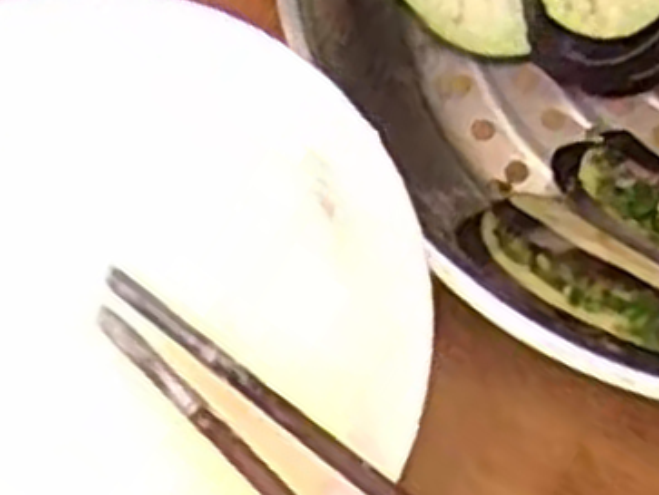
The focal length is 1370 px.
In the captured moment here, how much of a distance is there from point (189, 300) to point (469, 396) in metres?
0.094

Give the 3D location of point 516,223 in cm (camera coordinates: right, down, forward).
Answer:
(5.5, -0.7, 39.8)

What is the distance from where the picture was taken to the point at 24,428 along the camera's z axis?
0.399 meters

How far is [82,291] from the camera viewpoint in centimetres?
40.7

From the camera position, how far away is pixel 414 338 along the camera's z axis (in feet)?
1.196

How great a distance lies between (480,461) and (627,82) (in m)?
0.129

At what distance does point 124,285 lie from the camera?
39.6cm

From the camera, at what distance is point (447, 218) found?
1.367 feet

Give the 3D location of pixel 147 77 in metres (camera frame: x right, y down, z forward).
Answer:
(-0.052, -0.049, 0.396)

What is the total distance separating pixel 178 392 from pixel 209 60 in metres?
0.095

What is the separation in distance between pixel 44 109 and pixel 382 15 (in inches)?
4.66

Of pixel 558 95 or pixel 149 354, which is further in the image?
pixel 558 95

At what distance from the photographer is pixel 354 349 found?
0.373 meters

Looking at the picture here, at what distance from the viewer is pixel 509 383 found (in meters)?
0.422

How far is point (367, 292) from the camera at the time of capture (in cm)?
37.6

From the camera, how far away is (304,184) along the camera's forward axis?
39.4 centimetres

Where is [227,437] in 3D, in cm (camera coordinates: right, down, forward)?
(-2.7, 5.1, 36.8)

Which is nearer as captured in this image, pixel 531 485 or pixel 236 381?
pixel 236 381

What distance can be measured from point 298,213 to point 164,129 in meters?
0.046

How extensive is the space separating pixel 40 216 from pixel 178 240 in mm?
41
